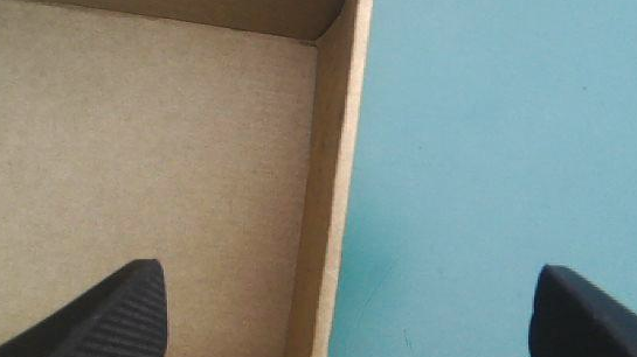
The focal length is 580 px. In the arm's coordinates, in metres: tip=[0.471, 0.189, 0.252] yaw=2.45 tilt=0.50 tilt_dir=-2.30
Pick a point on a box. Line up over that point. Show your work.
Box: pixel (166, 62)
Where the gripper would land: (337, 262)
Error right in the image ≈ -0.082 m
Error up in the image ≈ 0.092 m
Image right, in the arm's axes = (cos(yaw), sin(yaw)) = (cos(2.45), sin(2.45)) = (-0.770, 0.638)
Image up, in the arm's axes = (-sin(yaw), cos(yaw)) = (-0.638, -0.770)
Move = error right × image right + error up × image up = -0.082 × (-0.770, 0.638) + 0.092 × (-0.638, -0.770) = (0.004, -0.123) m
New position = tip + move = (0.471, 0.189) + (0.004, -0.123) = (0.475, 0.066) m
Distance to move = √(0.004² + (-0.123)²) = 0.123 m
Lined up before moving (within 0.02 m)? 0.123 ≥ 0.02, so no
